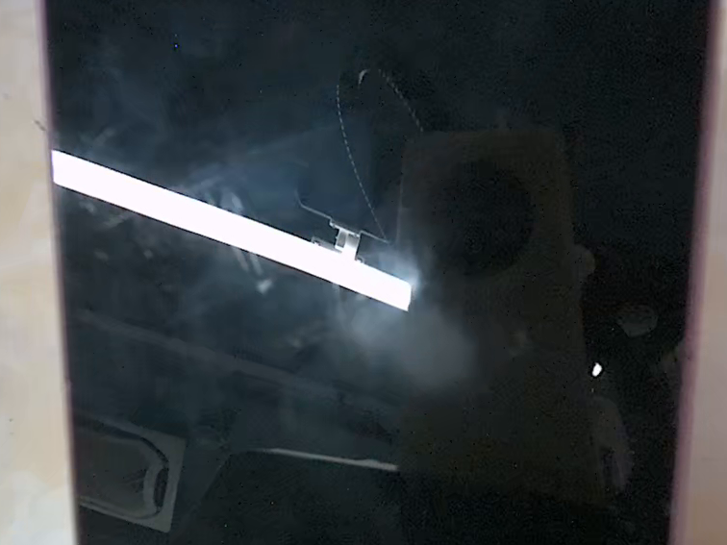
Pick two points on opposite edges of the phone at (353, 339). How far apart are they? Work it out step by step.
Physical span ≈ 6.7 cm
Opposite edges: (66, 341), (681, 337)
Span in the image = √((681 − 66)² + (341 − 337)²) = 615 px
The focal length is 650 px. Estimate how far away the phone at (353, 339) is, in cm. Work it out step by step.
Distance from the camera = focal length × physical span / span in the image = 650 × 6.7 / 615 = 7.1 cm
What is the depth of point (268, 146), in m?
0.068
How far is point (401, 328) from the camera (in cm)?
6.8
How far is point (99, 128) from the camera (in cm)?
7.1
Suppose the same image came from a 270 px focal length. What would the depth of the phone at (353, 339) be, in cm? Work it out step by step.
Distance from the camera = focal length × physical span / span in the image = 270 × 6.7 / 615 = 2.9 cm
